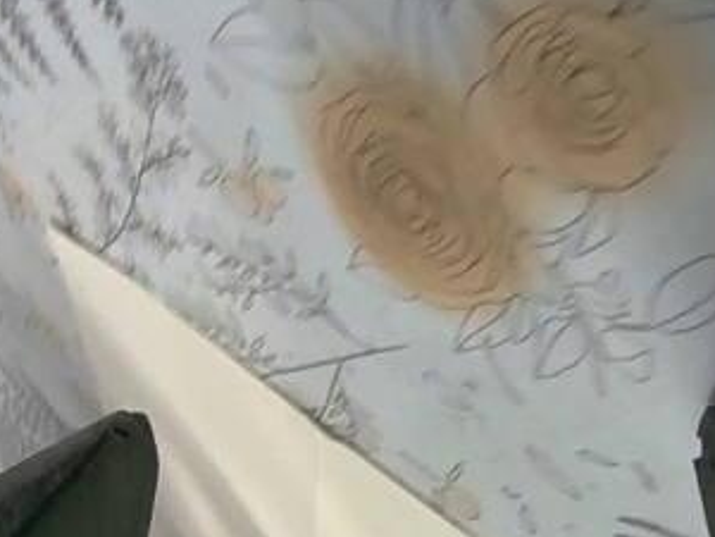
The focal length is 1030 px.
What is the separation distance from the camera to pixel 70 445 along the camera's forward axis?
0.420 feet

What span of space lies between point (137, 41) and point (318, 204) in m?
0.047

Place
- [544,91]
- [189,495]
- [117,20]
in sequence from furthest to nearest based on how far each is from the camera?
[189,495] → [117,20] → [544,91]

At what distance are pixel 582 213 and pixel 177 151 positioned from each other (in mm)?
96

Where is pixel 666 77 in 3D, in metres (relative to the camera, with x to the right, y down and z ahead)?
(0.036, -0.022, 0.119)

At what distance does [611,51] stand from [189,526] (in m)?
0.268

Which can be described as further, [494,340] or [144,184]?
[144,184]

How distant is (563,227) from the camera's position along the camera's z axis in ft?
0.478

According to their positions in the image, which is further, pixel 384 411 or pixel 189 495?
pixel 189 495

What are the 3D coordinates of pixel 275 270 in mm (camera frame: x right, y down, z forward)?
(-16, 1, 210)

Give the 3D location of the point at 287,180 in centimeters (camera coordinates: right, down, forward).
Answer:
(-1.2, -1.6, 18.8)

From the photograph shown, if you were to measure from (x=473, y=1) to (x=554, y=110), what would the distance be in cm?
1.8

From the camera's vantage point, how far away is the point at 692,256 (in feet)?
0.433

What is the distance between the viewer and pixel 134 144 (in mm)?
219

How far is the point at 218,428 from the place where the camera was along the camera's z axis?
283 mm

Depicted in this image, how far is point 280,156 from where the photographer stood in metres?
0.185

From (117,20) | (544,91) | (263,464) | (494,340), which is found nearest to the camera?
(544,91)

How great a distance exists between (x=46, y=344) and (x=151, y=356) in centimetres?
7.2

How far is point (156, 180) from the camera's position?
22.2 centimetres

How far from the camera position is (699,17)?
11.2 centimetres

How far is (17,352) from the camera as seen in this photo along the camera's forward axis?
14.50 inches
